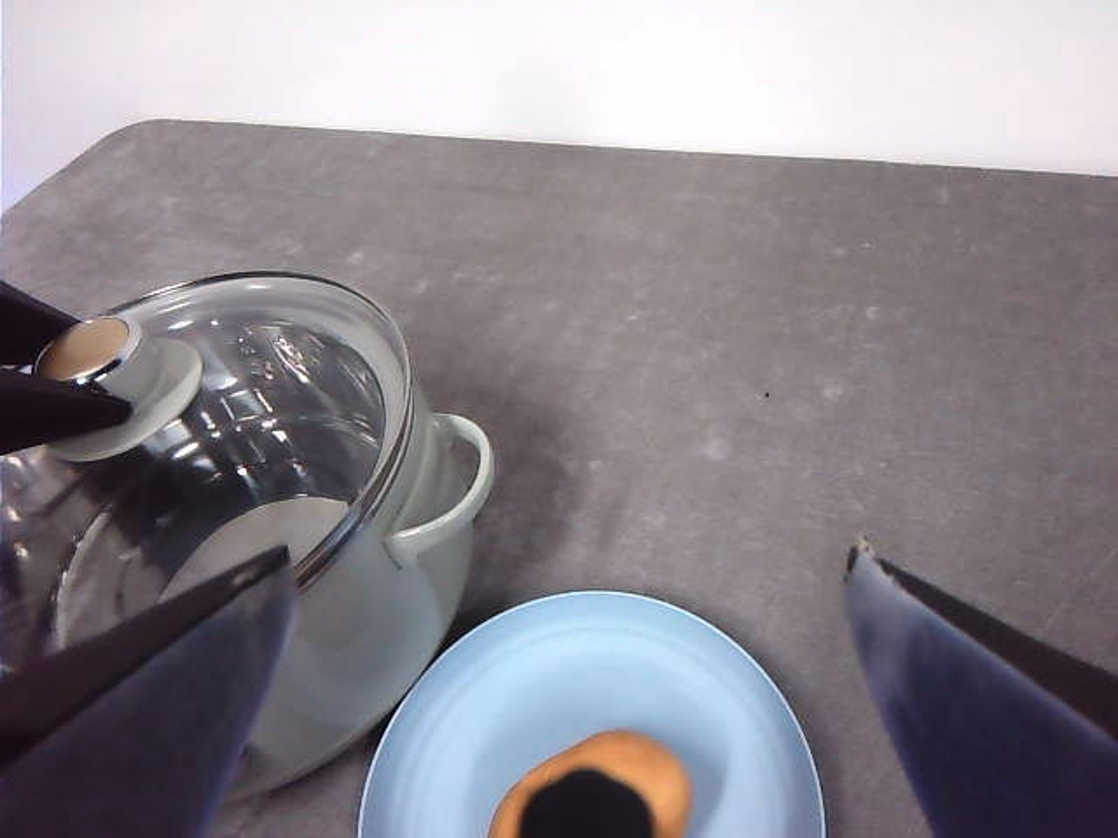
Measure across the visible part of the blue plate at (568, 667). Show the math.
Actual span ≈ 18.4 cm
Edges: (397, 714), (792, 714)
Span in pixels = 792 − 397 = 395 px
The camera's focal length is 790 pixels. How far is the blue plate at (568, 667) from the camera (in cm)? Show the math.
Depth = focal length × actual span ÷ span in pixels = 790 × 18.4 ÷ 395 = 36.8 cm
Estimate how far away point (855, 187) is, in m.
0.656
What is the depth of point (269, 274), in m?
0.414
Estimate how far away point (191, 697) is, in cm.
9.8
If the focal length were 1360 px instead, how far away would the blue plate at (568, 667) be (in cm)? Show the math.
Depth = focal length × actual span ÷ span in pixels = 1360 × 18.4 ÷ 395 = 63.4 cm
